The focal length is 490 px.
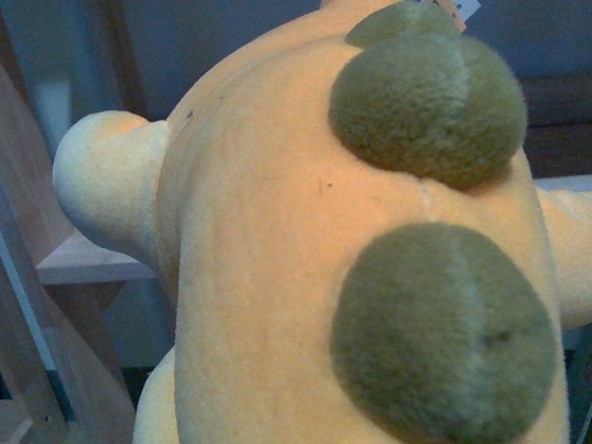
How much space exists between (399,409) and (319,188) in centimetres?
2.7

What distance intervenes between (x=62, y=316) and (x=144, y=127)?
335mm

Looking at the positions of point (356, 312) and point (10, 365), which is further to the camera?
point (10, 365)

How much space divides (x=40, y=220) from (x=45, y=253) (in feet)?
0.091

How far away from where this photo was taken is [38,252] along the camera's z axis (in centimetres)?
38.9

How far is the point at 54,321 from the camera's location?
40.5 centimetres

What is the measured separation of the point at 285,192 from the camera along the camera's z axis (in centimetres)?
6.3

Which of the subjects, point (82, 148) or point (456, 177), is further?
point (82, 148)

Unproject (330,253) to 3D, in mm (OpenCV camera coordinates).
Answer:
(4, 4, 56)

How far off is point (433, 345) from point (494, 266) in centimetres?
1.2

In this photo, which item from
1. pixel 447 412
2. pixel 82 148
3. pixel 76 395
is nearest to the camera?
pixel 447 412

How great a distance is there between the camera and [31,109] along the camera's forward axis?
1.266ft

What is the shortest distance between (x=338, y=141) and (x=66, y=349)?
42.9 centimetres

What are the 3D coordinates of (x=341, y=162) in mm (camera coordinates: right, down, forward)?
(6, -8, 62)

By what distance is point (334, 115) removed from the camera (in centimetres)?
6.5

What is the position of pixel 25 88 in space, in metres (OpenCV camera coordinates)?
(-0.215, -0.106, 0.381)

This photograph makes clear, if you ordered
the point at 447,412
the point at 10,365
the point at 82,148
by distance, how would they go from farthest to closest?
the point at 10,365
the point at 82,148
the point at 447,412

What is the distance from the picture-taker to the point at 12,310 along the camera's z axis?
0.750 metres

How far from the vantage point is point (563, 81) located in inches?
22.05

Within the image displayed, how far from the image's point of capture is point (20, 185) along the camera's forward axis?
1.219 feet

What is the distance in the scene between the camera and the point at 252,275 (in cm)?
6.1

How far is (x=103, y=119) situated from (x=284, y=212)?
0.349 feet

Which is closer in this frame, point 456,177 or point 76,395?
point 456,177
